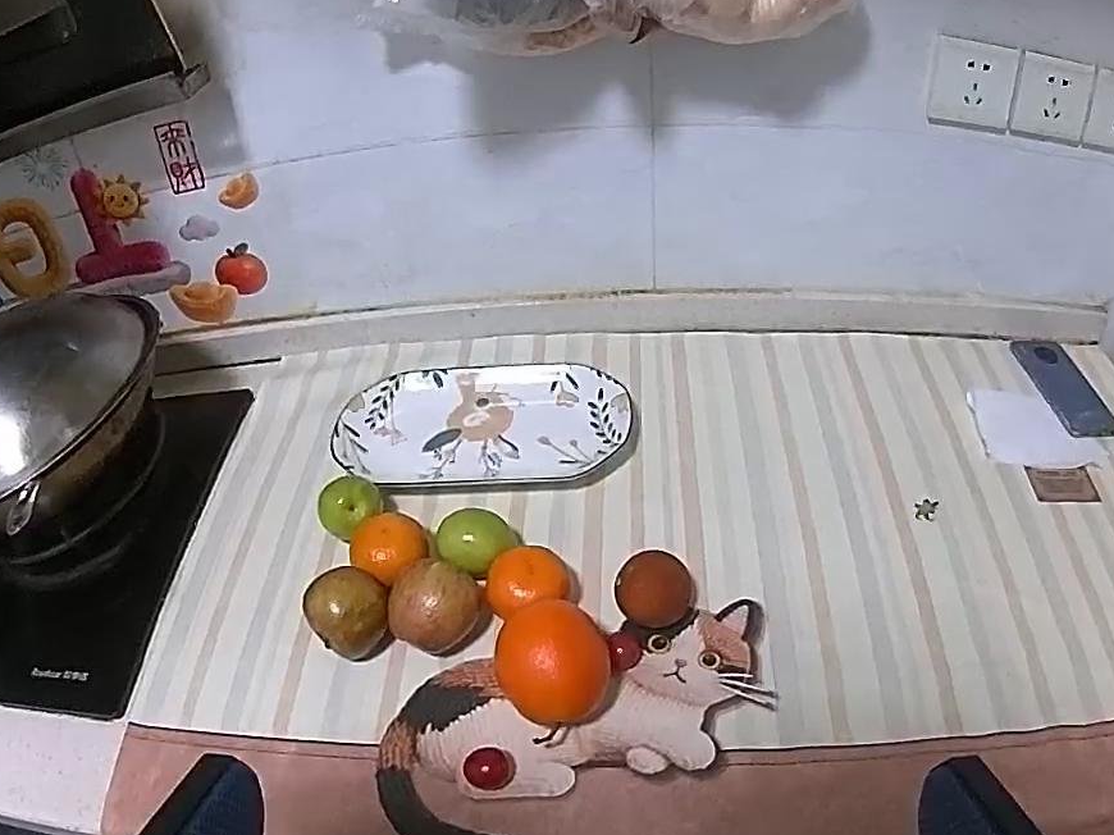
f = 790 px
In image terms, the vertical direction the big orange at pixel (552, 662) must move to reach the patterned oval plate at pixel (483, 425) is up.
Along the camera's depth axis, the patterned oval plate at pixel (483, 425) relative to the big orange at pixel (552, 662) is farther.
